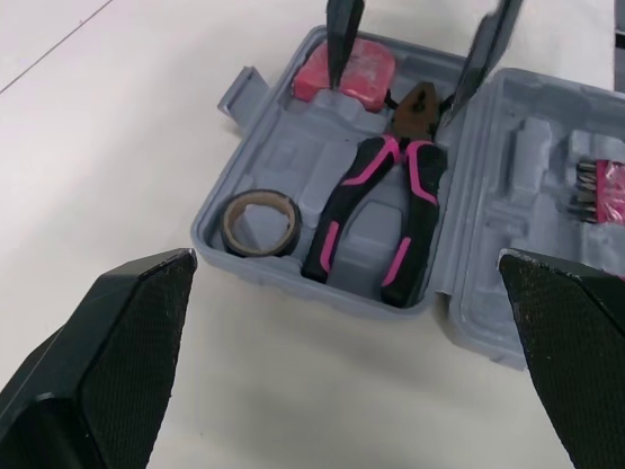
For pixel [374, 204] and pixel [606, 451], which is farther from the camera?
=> The farther one is pixel [374, 204].
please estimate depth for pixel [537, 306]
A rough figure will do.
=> I'd estimate 9 centimeters.
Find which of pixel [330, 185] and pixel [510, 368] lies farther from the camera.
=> Pixel [330, 185] is deeper.
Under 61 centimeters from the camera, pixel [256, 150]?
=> Yes.
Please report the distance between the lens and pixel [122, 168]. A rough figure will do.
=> About 26 centimeters.
